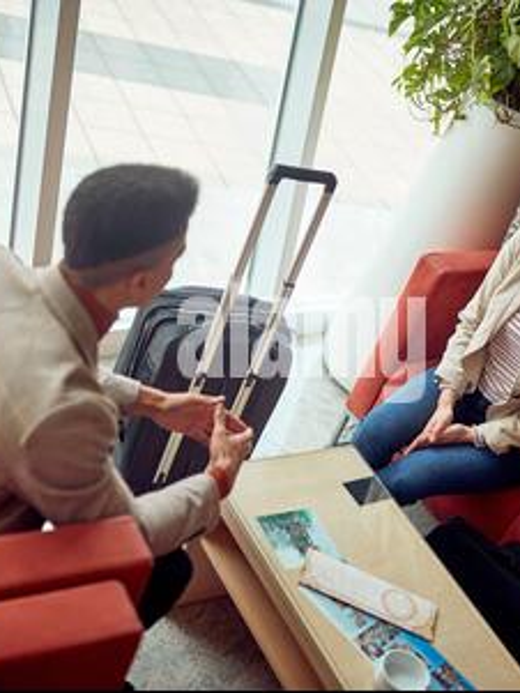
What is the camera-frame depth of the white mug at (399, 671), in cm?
159.8
